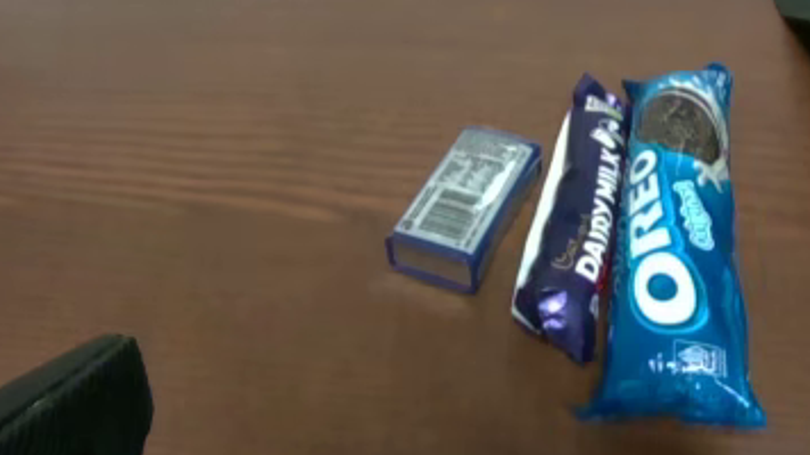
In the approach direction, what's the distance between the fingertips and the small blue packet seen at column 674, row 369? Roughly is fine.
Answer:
Around 10 centimeters.
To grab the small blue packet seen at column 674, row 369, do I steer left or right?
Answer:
Right.
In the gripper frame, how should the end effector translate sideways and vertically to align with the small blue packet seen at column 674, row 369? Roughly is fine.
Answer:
Right 6 centimeters and down 10 centimeters.
